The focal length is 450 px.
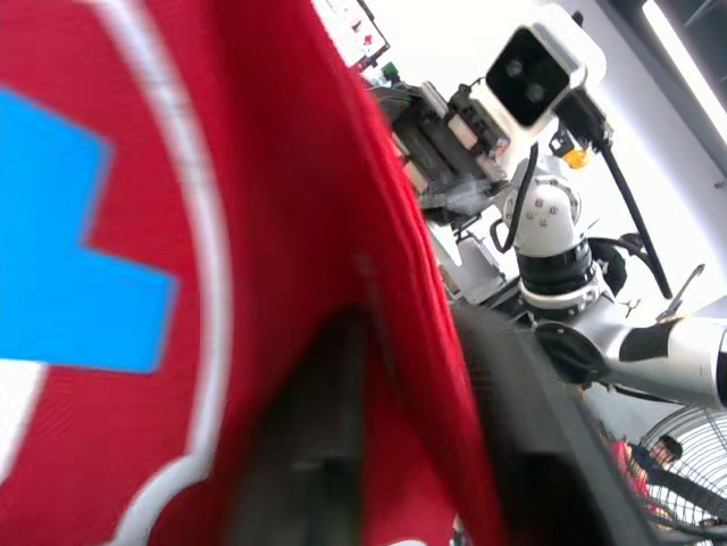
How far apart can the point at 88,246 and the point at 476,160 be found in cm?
19.1

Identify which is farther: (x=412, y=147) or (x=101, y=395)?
(x=412, y=147)

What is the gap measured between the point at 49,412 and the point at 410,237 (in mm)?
63

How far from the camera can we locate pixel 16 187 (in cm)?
6.6

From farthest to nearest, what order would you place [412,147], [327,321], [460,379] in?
[412,147], [327,321], [460,379]

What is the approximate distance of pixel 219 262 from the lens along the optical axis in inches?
3.40

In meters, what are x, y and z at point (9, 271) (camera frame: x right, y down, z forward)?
(-0.053, -0.001, 0.066)

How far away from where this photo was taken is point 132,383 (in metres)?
0.076

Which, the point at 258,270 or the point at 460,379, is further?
the point at 258,270

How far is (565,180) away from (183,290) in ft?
0.934

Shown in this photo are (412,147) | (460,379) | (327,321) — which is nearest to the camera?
(460,379)

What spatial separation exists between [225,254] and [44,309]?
0.031m

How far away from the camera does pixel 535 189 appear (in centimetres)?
29.3

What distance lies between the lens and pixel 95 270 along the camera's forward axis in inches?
2.91

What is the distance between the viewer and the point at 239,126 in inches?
3.45

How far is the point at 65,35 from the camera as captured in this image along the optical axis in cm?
6.8

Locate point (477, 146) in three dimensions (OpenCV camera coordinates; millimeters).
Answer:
(56, -66, 224)

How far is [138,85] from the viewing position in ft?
0.247

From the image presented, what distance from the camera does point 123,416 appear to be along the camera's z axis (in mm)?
75

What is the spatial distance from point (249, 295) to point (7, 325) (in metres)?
0.039

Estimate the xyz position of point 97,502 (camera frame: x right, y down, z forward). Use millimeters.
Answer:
(-44, 37, 73)

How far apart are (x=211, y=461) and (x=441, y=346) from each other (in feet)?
0.156

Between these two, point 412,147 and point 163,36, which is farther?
point 412,147
